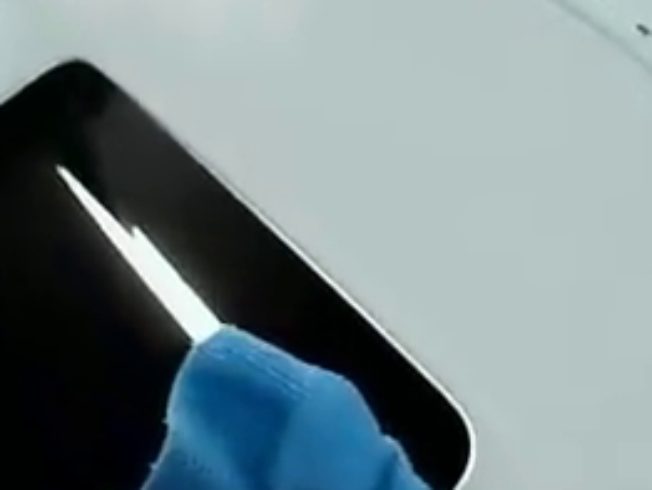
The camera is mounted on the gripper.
Q: depth check: pixel <521, 21> vs pixel <620, 369>, which is farther
A: Pixel <521, 21>.
Q: Going by depth from the camera, is pixel <150, 282> the nearer one relative to pixel <274, 488>? (yes/no)
A: No.
Q: What's the z-distance of pixel <593, 488> from the camera?
A: 0.131 m.
Q: Distance of pixel <274, 488> relative to pixel <620, 369>?
A: 0.118 m.
Q: Guess how far pixel <381, 138> is from the lens.
A: 0.189 m.
Q: Can you tell how far pixel <630, 110> is from the camera?
A: 0.210 m.
